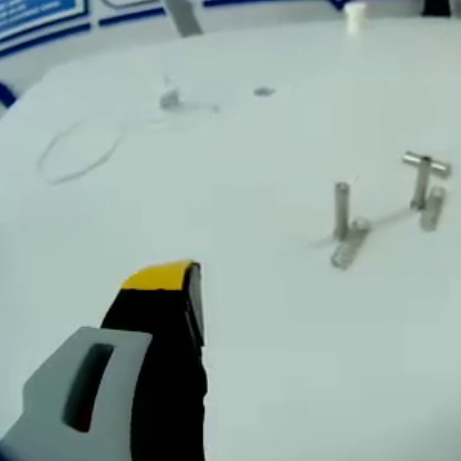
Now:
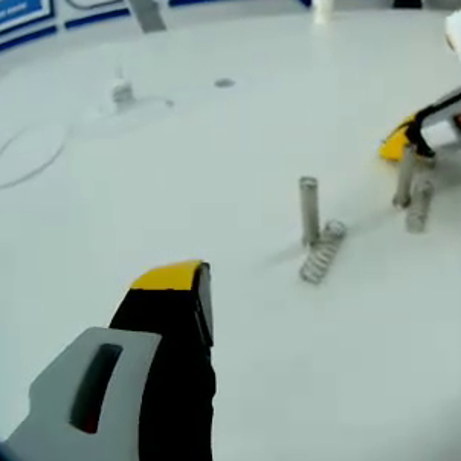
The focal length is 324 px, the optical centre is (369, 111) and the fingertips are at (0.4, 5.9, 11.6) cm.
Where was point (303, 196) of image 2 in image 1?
[337, 198]
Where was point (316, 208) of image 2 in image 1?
[347, 208]
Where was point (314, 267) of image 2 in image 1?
[343, 257]
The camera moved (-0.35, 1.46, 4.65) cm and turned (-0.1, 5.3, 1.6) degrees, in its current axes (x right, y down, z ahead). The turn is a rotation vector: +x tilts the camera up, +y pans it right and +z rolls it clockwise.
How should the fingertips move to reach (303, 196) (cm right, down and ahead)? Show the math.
Match in image 1: (337, 198)
Lens distortion: small
Corrected for the turn = (337, 198) rotated by (0.1, -5.3, -1.6) degrees = (309, 200)
Disparity in x = 309 − 303 = 6 px, too small to triangulate
Estimated depth ≈ 19.7 cm
Right of the camera ≈ -4.2 cm
Down from the camera ≈ 5.4 cm
Offset = (right, down, depth) − fingertips = (-4.2, 5.4, 19.7) − (0.4, 5.9, 11.6) = (-4.6, -0.5, 8.1) cm
Would closing now pinch that exact spot? no
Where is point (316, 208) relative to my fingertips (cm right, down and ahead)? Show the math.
Match in image 1: (347, 208)
Lens distortion: small
Corrected for the turn = (347, 208) rotated by (0.1, -5.3, -1.6) degrees = (319, 209)
Disparity in x = 319 − 316 = 3 px, too small to triangulate
Estimated depth ≈ 20.5 cm
Right of the camera ≈ -3.5 cm
Down from the camera ≈ 6.4 cm
Offset = (right, down, depth) − fingertips = (-3.5, 6.4, 20.5) − (0.4, 5.9, 11.6) = (-3.9, 0.5, 8.9) cm
Would closing now pinch that exact spot? no
